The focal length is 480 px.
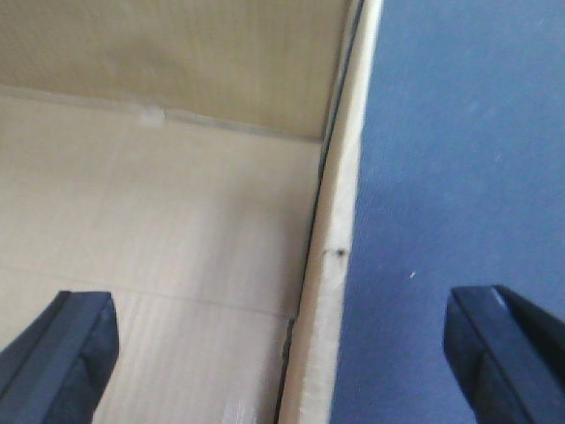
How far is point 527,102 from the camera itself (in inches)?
17.24

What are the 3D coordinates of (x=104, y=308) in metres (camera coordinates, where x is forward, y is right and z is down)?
(0.101, -0.037, 0.020)

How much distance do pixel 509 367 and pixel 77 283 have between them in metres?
0.299

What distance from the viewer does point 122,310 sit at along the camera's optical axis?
0.984 feet

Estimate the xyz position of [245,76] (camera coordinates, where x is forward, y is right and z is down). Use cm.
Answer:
(33.5, -2.6, -9.6)

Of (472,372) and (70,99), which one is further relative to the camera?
(70,99)

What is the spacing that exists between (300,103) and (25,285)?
0.752ft

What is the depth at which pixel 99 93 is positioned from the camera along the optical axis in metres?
0.377

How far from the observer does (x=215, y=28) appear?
30.0 centimetres

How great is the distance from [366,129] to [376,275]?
5.14 inches

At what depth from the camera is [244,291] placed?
322 millimetres

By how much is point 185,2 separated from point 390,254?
233 mm

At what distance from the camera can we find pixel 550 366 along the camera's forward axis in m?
0.083

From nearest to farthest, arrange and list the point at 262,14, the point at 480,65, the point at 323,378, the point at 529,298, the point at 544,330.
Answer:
the point at 544,330
the point at 323,378
the point at 262,14
the point at 529,298
the point at 480,65

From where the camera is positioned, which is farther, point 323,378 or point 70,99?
point 70,99

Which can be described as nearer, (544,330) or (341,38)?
(544,330)

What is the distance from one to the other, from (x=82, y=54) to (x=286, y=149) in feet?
0.542

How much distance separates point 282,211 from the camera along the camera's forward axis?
14.09 inches

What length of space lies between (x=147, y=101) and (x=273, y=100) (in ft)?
0.340

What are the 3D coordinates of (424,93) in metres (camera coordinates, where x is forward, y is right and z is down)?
(0.438, 0.130, -0.109)

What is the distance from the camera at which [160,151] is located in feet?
1.221

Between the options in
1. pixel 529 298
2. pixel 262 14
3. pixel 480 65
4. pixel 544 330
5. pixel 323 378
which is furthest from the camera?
pixel 480 65

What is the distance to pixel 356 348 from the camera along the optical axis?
0.348 meters
